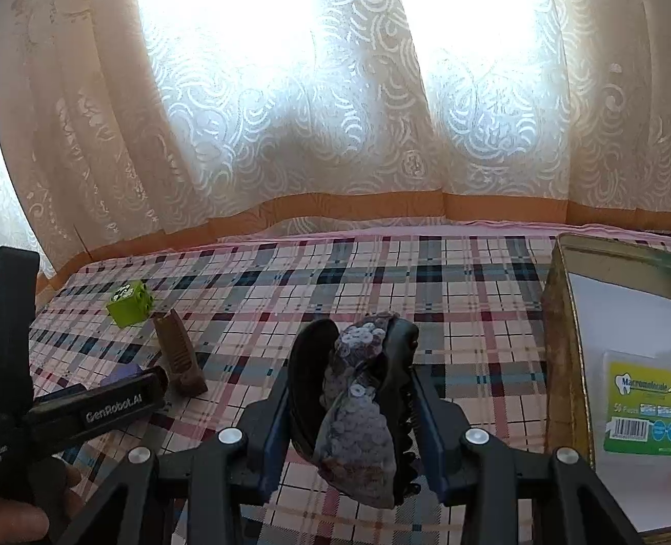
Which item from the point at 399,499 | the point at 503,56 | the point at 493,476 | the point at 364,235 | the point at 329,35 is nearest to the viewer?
the point at 493,476

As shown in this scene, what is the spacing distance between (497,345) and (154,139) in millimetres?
396

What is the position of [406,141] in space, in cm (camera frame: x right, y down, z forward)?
(6.6, -12.5, 27.5)

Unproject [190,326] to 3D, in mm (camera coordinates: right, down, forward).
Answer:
(-128, 46, 254)

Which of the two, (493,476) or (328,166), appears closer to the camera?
(493,476)

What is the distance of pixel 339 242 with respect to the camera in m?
0.315

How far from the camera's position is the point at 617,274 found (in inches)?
6.65

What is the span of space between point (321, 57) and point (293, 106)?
2.86 inches

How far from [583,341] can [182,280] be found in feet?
1.233

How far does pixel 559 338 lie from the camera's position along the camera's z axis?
13.8 cm

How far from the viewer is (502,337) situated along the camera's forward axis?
18.4 centimetres

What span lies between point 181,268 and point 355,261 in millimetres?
215

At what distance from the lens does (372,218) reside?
1.107 feet

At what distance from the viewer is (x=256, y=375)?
0.197m

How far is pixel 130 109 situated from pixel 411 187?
0.335m

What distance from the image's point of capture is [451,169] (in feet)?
0.954

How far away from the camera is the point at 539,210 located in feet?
0.928

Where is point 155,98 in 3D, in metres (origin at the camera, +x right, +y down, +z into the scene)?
(-0.200, -0.195, 0.267)

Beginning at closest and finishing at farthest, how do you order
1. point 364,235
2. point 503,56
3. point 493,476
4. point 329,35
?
1. point 493,476
2. point 503,56
3. point 329,35
4. point 364,235

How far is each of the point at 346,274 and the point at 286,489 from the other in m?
0.183

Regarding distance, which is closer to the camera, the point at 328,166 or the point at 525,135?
the point at 525,135

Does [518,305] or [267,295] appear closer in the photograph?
[518,305]

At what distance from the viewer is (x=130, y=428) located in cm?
16.8
